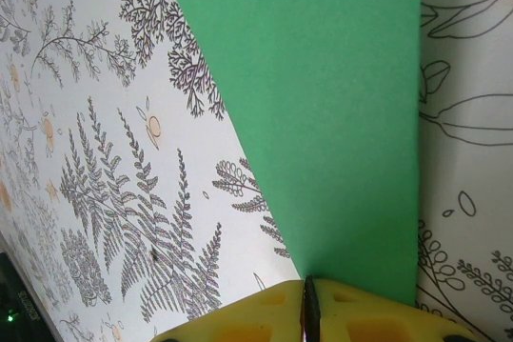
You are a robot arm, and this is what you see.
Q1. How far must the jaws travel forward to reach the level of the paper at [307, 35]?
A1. 0.4 inches.

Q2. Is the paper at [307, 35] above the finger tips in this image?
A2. Yes.

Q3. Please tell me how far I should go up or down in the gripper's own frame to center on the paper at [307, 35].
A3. 2.4 inches up.

